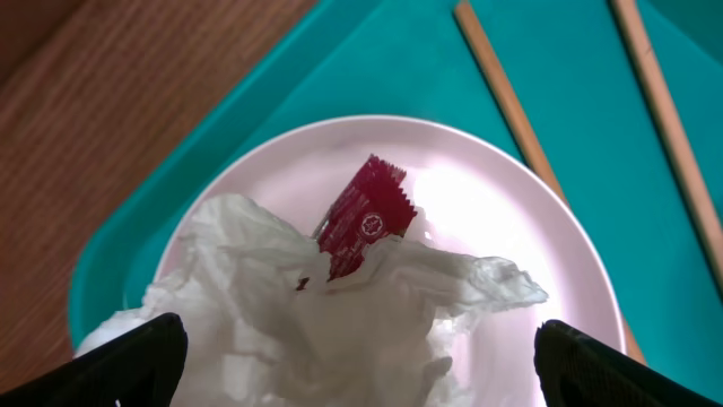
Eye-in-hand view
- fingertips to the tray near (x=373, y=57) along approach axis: 114 millimetres
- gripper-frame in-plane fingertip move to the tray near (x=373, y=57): right 6 millimetres, then up 59 millimetres
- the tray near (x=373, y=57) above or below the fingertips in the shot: above
